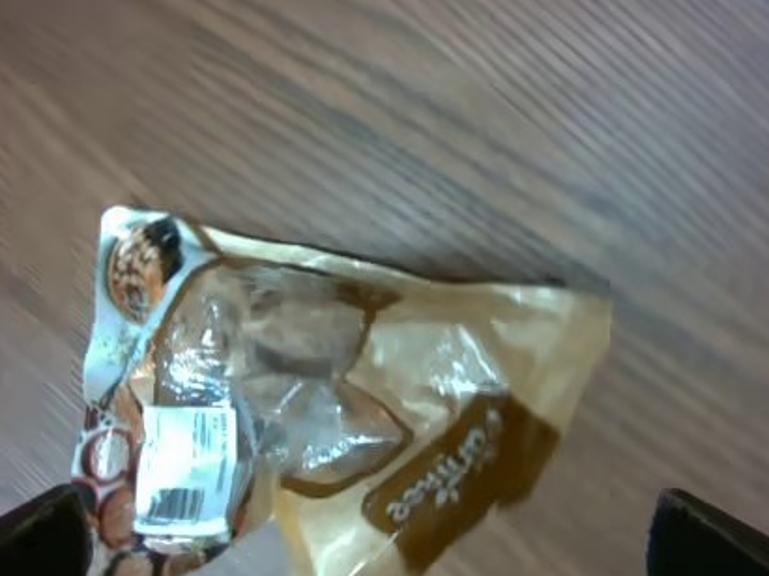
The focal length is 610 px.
I need to center on the label located at (x=472, y=472). Shift left or right?
Looks like right.

Along the direction of approach, how far does the label located at (x=472, y=472) lie ahead of the tips?
About 10.6 centimetres.

How far away from the viewer does the packet located at (x=335, y=395) sit?
About 23.7 centimetres.

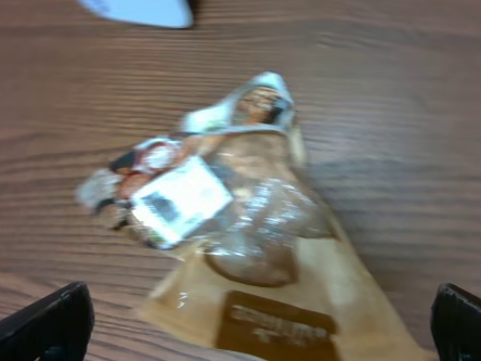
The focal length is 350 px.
I need to center on the label located at (x=184, y=196). Shift left or right?
Looks like left.

Along the direction of approach, how far does the label located at (x=184, y=196) lie ahead of the tips?
About 12.0 centimetres.

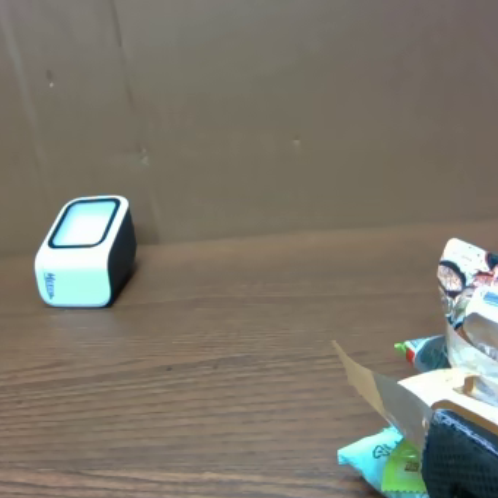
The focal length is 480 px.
I need to center on the green packet located at (x=402, y=479). Shift left or right?
Looks like right.

Along the direction of approach, how far does the green packet located at (x=402, y=479) lie ahead of the tips?
About 8.1 centimetres.

